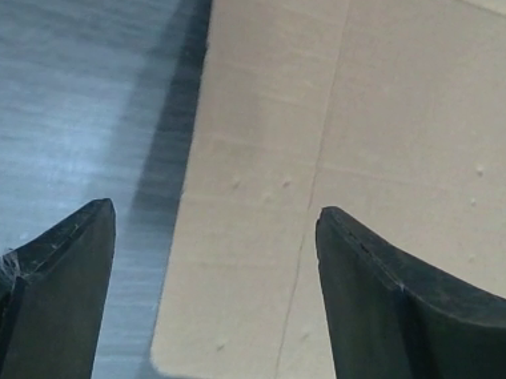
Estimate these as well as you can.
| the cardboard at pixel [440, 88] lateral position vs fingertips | 10.4 centimetres to the right |
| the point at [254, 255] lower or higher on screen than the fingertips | lower |
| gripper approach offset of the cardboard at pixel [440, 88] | 9.1 centimetres |
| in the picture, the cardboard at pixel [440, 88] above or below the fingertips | above |
